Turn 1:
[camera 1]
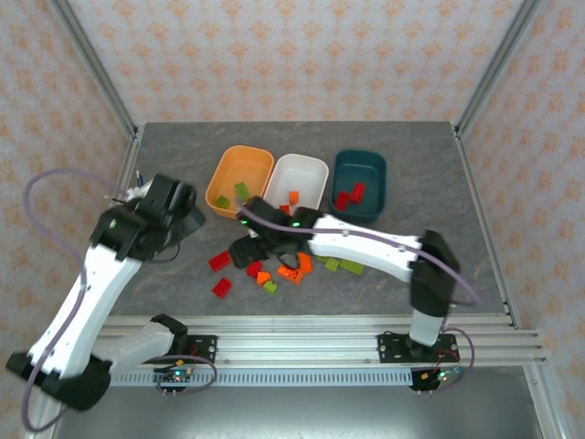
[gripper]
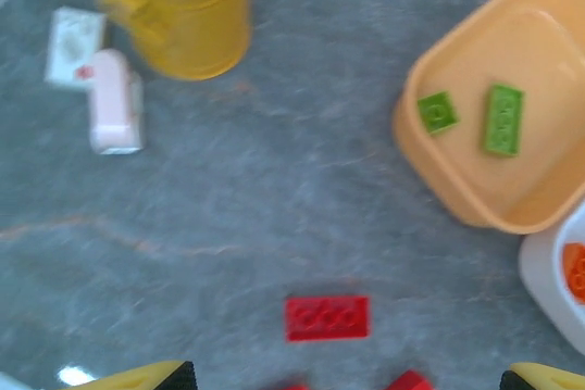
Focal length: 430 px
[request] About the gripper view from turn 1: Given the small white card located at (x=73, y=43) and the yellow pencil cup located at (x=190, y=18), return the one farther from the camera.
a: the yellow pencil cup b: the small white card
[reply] b: the small white card
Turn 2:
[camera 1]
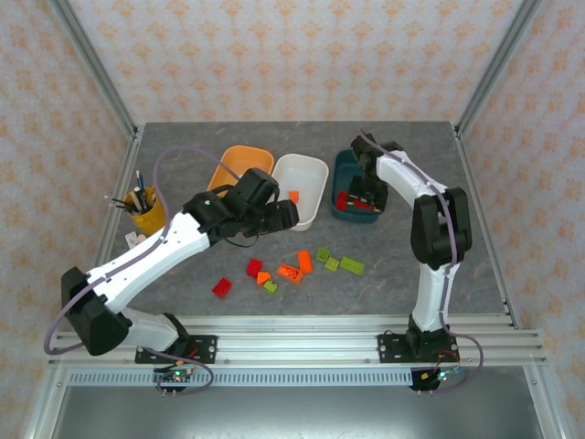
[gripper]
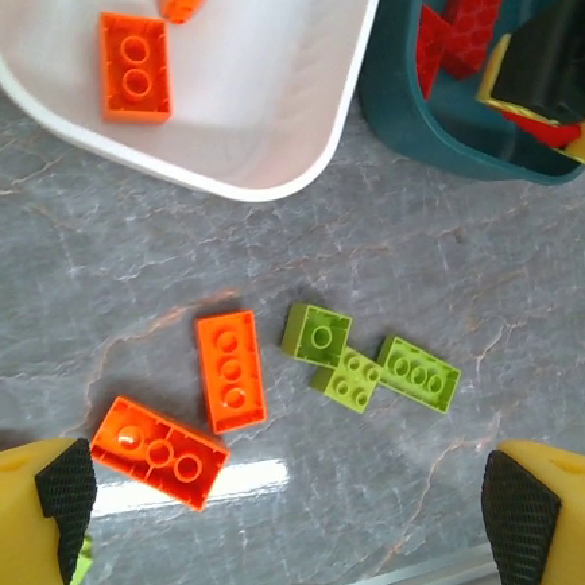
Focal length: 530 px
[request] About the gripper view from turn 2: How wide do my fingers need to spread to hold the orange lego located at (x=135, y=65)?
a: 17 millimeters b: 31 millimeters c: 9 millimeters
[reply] b: 31 millimeters
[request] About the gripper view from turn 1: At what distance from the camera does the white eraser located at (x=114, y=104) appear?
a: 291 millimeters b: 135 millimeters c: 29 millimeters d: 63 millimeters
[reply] a: 291 millimeters
